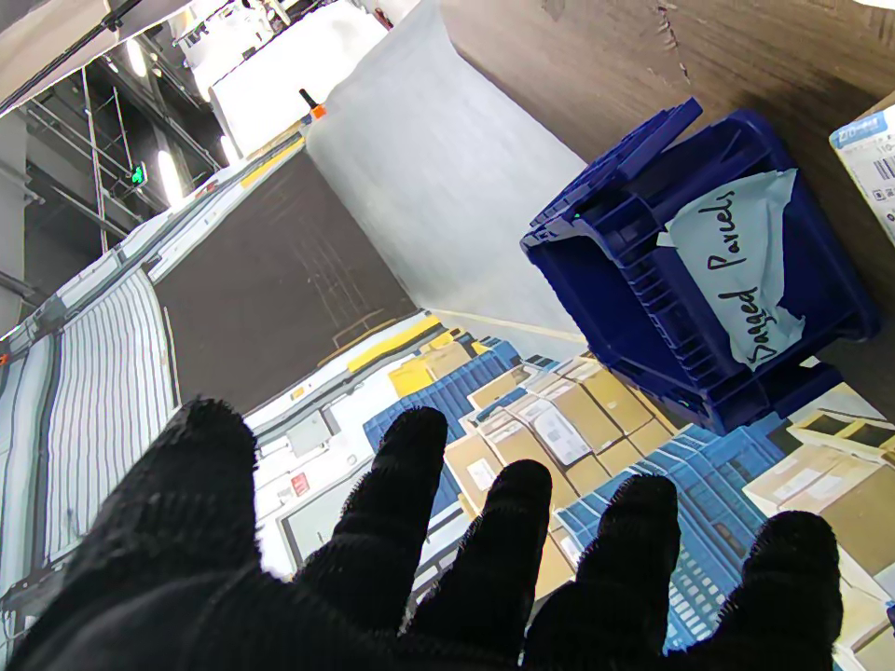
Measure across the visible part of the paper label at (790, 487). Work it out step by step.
Physical span: about 5.1 cm
Opposite edges: (775, 498), (815, 470)
Span in the image = sqrt((815 - 775)^2 + (498 - 470)^2) = 49 px
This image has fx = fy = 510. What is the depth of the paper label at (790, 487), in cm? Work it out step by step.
Depth = focal length * physical span / span in the image = 510 * 5.1 / 49 = 53.1 cm
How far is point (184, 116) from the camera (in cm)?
475.8
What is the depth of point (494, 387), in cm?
64.2
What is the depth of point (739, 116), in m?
0.344
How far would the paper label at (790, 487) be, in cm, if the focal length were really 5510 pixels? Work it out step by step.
Depth = focal length * physical span / span in the image = 5510 * 5.1 / 49 = 573.5 cm
